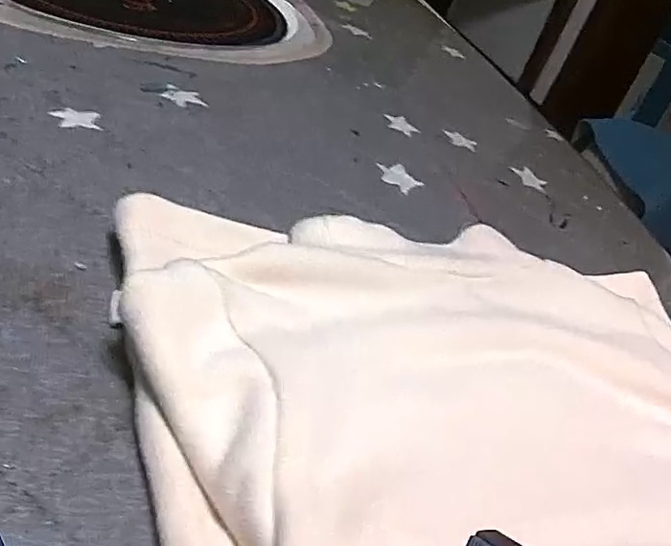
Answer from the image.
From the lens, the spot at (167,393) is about 0.174 m away.
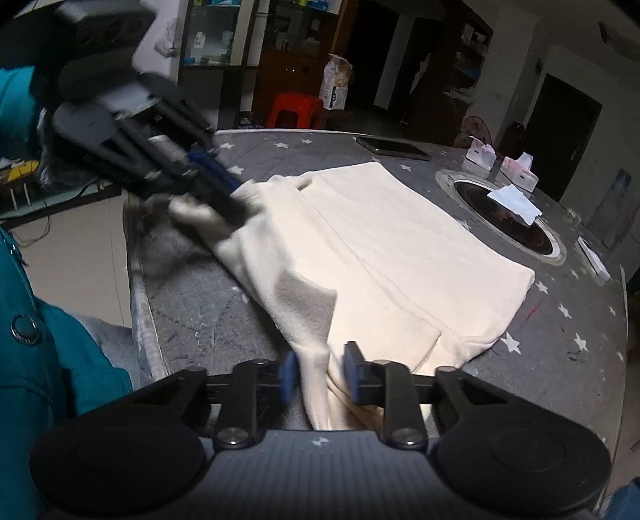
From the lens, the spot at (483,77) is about 2.952 m away.
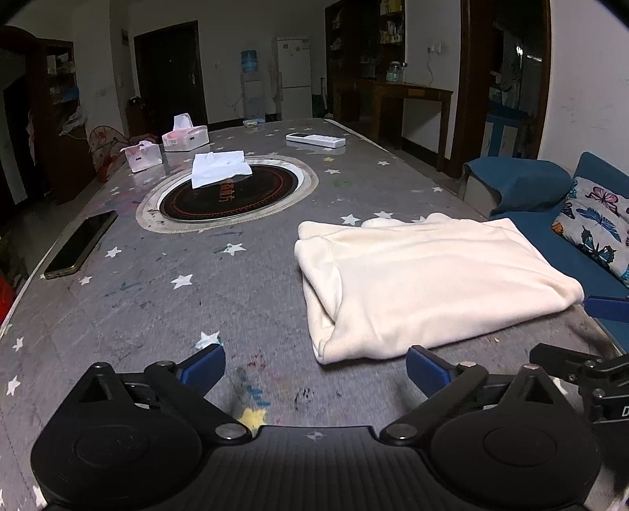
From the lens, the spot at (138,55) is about 2.832 m away.
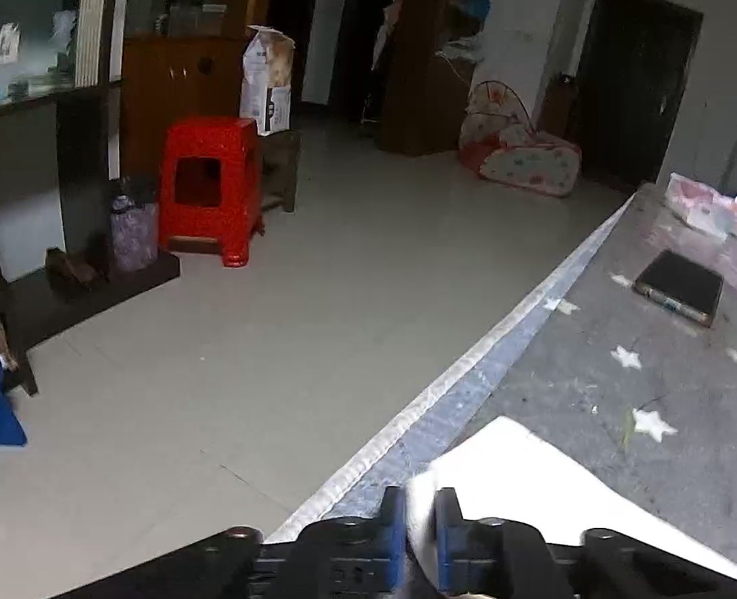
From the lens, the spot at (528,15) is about 3.492 m away.
